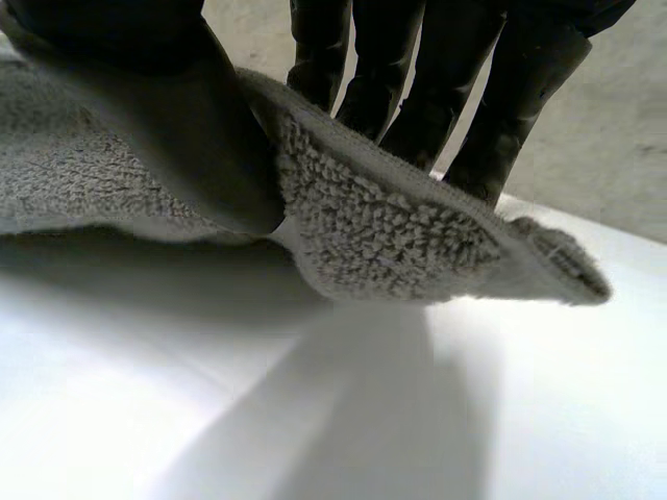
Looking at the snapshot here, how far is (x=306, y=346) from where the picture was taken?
0.977ft

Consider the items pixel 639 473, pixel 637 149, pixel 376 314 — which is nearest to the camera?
pixel 639 473

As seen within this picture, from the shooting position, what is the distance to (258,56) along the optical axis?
0.726 meters

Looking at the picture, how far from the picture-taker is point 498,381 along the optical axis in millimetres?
296

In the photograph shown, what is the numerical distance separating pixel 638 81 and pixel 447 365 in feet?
1.487

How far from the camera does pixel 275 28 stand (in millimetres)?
695

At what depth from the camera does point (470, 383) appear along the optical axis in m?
0.292

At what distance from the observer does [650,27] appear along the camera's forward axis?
477 millimetres

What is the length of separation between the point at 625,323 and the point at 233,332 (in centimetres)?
34.8

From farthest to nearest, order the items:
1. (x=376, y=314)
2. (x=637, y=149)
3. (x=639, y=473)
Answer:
1. (x=637, y=149)
2. (x=376, y=314)
3. (x=639, y=473)

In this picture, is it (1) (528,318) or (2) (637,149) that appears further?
(2) (637,149)

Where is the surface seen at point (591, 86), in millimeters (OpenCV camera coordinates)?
(335, -204, 520)

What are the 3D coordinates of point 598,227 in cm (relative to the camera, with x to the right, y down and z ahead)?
(36.2, -2.5, 54.8)

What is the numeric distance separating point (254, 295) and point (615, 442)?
270 millimetres

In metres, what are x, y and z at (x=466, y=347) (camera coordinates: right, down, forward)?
(0.106, 0.079, 0.319)

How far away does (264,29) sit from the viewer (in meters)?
0.706

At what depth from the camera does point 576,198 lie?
566 mm

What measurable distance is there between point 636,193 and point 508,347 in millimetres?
364

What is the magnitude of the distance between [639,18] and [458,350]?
468mm

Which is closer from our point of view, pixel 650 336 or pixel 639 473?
pixel 639 473

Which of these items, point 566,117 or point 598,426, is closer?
point 598,426

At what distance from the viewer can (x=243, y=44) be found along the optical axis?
0.733m

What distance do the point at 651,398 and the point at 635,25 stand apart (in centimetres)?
43.5
